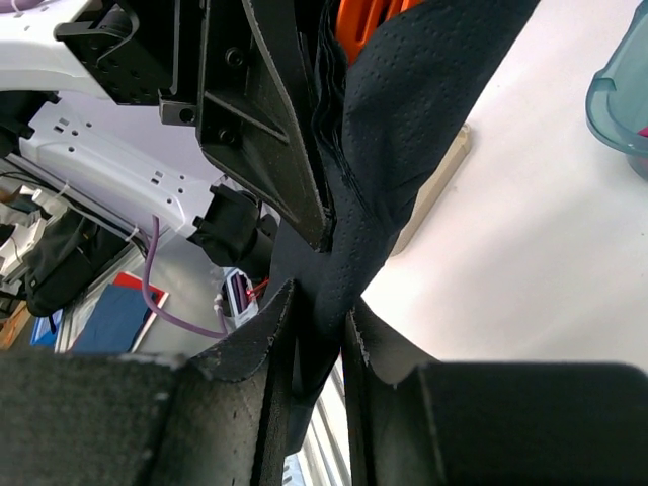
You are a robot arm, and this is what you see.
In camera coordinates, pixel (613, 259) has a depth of 34.6 centimeters.
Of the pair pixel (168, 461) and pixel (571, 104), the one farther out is pixel (571, 104).
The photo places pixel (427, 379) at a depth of 3.7 centimeters.
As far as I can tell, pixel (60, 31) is 24.7 centimeters from the camera.
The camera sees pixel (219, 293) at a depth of 62.0 centimeters.
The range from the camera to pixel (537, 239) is 39.3 centimeters.
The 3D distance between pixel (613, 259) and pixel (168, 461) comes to 41.1 centimeters.
